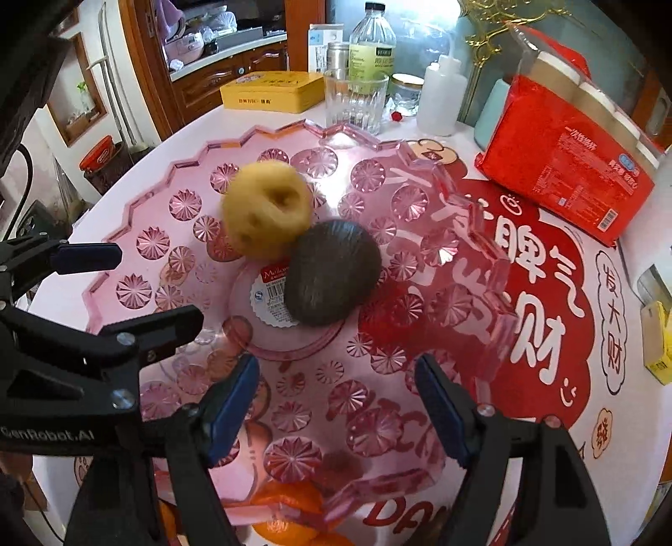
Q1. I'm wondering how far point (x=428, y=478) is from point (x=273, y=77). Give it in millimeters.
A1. That's roughly 543 mm.

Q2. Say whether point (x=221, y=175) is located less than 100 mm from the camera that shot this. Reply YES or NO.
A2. NO

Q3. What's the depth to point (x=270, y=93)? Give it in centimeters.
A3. Roughly 31.5 cm from the viewpoint.

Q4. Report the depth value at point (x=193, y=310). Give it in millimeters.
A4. 103 mm from the camera.

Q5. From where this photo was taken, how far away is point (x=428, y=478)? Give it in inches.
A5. Close to 3.0 in.

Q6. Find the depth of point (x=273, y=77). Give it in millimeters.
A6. About 333 mm from the camera.

